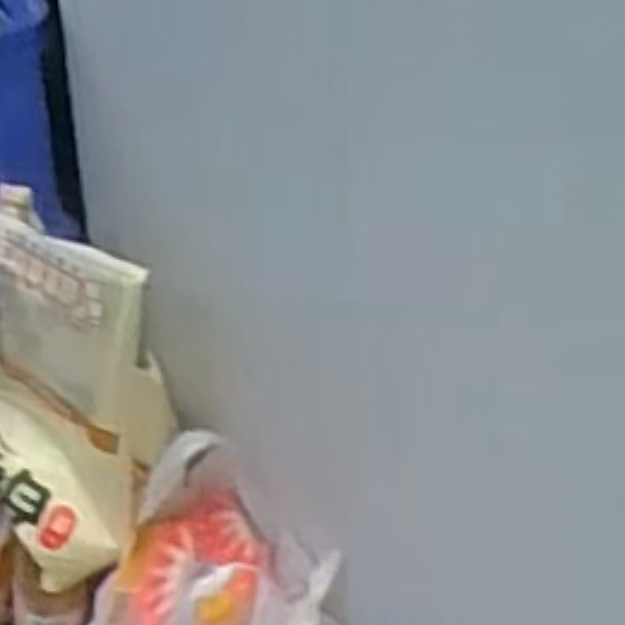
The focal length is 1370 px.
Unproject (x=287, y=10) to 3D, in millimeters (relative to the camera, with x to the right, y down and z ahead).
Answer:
(-16, -179, 828)

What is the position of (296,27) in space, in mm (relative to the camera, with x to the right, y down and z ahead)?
(-10, -170, 835)

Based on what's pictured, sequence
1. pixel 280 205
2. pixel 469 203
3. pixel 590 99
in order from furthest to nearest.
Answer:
pixel 280 205, pixel 469 203, pixel 590 99

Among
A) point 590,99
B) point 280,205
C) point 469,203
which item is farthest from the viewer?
point 280,205

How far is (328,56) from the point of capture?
2.751 ft

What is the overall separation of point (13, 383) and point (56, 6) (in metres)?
0.304

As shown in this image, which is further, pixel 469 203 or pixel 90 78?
pixel 90 78

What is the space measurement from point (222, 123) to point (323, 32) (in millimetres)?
199

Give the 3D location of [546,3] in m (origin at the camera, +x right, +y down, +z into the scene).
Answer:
(0.107, -0.143, 0.661)

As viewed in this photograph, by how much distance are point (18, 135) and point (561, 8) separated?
22.74 inches

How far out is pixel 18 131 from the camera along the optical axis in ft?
3.646

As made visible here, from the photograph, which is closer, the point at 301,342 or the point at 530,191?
the point at 530,191

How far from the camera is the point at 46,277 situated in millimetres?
960

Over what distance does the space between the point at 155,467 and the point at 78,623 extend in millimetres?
190

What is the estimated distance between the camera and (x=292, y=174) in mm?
1000

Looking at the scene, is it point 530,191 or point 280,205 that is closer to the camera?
point 530,191

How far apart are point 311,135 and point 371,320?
0.591 feet

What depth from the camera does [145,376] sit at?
1.129m

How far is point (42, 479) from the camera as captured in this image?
111.1 cm

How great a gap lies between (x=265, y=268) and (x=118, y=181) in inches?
5.53

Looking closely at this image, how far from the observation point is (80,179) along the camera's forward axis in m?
1.151

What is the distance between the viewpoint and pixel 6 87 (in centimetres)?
108.4

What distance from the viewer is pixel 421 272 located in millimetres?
967
